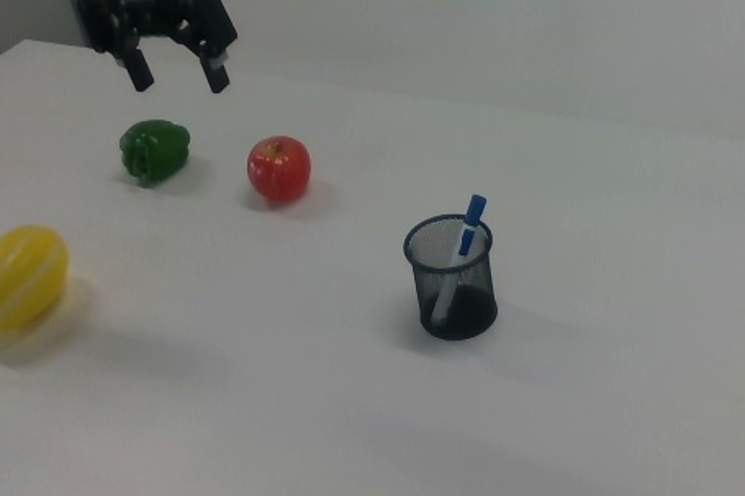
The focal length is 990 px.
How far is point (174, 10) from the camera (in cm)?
88.0
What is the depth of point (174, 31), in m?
0.89
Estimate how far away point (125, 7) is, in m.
0.90
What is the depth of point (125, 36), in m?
0.91
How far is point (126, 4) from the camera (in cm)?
89.7
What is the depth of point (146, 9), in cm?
88.2
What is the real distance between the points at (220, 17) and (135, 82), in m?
0.13
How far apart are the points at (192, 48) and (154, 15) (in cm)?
4.3
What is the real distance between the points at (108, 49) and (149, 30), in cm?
6.9
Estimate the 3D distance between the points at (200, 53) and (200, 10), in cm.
4.6
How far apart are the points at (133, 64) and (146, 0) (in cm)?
8.9
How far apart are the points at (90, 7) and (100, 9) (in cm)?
1.0
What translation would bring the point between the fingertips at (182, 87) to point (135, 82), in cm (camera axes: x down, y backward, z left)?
-0.5, -0.6, 4.7
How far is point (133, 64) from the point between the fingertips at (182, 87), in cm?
5.2
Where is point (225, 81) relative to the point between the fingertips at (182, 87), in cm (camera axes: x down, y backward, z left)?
-0.4, 3.1, -4.7
